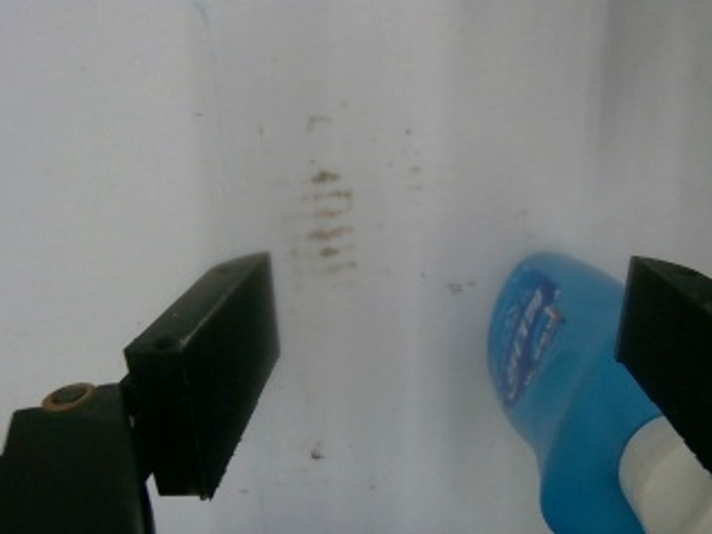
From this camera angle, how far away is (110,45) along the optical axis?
299 mm

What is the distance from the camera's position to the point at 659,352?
83mm

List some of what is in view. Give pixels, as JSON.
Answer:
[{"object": "bottle", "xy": [559, 377]}]

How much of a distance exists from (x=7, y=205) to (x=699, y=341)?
1.230 ft

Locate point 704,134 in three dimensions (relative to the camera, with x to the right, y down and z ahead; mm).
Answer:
(199, -76, 257)

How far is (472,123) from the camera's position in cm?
27.5

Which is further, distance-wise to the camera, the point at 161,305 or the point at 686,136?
the point at 161,305

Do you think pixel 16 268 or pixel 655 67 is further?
pixel 16 268

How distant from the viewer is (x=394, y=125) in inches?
11.11

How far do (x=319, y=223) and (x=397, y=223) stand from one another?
0.047 m

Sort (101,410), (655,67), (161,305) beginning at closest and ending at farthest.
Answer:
1. (101,410)
2. (655,67)
3. (161,305)

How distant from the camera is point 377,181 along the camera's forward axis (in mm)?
289

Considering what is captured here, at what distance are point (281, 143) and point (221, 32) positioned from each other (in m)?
0.072

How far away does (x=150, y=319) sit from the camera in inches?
12.69

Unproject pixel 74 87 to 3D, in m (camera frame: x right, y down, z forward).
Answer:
(-0.169, -0.108, 0.306)

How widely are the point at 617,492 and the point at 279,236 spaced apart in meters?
0.228

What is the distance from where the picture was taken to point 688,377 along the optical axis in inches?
2.99

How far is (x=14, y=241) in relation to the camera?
12.88 inches
